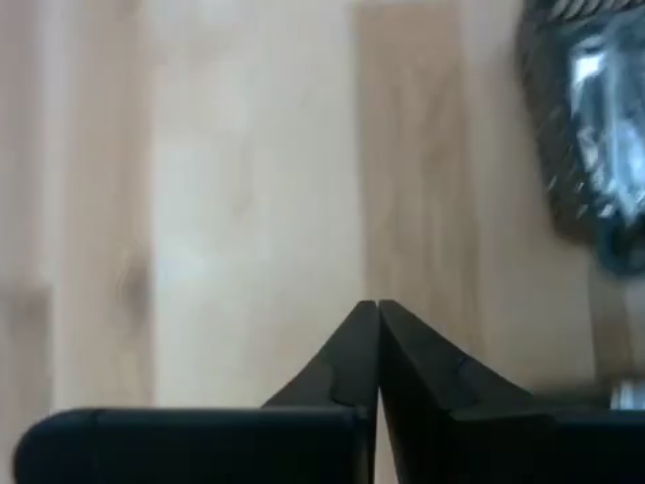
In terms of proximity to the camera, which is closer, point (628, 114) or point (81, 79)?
point (628, 114)

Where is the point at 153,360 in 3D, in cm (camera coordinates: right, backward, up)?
(-6.8, -17.9, -4.8)

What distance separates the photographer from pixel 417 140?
0.179 m

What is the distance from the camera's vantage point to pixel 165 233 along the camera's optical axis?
183 millimetres

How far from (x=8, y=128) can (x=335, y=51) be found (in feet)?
0.471

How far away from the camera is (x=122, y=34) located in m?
0.191

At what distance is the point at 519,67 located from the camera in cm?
17.8

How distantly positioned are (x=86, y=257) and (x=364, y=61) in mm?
142

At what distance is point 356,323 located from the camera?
0.290 ft

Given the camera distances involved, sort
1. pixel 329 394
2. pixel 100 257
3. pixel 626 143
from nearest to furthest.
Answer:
pixel 329 394 → pixel 626 143 → pixel 100 257

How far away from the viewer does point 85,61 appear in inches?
7.54

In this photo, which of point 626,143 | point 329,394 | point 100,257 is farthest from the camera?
point 100,257

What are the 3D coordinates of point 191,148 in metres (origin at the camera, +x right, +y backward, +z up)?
(-0.055, -0.185, 0.039)

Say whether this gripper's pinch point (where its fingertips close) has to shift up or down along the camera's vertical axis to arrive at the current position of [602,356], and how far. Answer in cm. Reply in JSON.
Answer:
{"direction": "down", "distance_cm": 2.6}

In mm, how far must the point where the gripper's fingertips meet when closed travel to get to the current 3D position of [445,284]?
73

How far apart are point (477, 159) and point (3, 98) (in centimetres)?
20.4

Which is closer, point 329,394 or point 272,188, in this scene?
point 329,394

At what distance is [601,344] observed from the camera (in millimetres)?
166

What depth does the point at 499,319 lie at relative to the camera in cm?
17.0

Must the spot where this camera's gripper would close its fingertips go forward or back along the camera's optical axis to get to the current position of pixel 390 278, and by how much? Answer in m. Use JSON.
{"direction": "forward", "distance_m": 0.066}

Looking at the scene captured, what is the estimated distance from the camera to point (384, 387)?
0.289 ft

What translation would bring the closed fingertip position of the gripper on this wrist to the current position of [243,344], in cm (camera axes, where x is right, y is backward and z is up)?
(-4.7, -6.8, -2.1)

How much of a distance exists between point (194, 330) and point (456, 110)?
0.461ft

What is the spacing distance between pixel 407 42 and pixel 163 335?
15.9cm

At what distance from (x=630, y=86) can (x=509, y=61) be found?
4.6 cm

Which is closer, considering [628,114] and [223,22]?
[628,114]

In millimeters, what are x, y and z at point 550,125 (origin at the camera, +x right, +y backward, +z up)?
(87, -162, 44)
